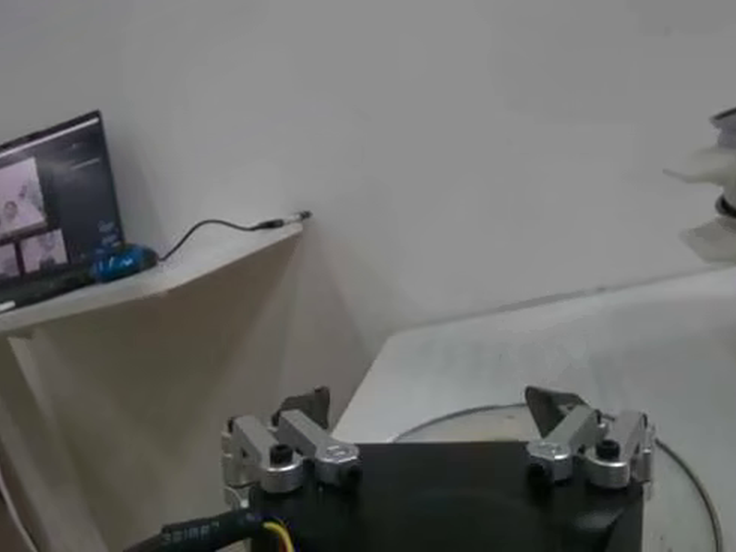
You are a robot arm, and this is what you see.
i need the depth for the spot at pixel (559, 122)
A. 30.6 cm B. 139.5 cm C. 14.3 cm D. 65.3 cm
D. 65.3 cm
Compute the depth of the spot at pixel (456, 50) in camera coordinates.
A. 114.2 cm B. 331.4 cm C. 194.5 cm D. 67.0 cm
D. 67.0 cm
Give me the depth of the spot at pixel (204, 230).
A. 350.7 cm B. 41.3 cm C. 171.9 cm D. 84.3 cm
D. 84.3 cm
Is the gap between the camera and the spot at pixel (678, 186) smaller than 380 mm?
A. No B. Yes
A. No
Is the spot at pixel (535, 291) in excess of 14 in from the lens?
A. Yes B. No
A. Yes
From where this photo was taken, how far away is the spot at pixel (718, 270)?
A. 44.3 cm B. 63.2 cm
B. 63.2 cm
